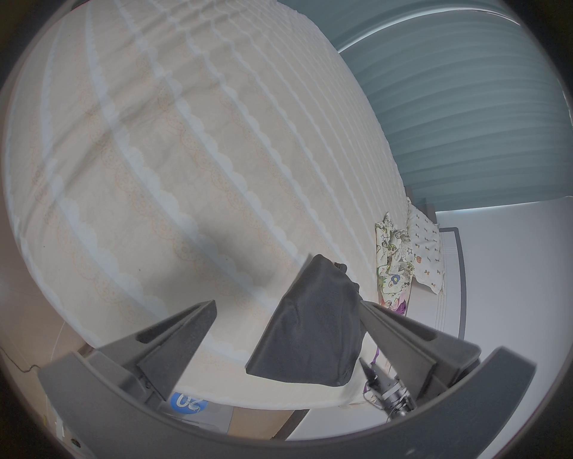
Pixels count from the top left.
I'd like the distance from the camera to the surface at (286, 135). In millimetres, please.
Roughly 232 mm.
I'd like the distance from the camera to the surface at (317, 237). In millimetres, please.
Roughly 263 mm.
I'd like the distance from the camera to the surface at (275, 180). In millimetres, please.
Roughly 211 mm.
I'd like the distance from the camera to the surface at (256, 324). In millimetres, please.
Roughly 173 mm.
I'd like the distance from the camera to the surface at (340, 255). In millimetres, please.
Roughly 307 mm.
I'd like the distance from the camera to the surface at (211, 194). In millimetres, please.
Roughly 152 mm.
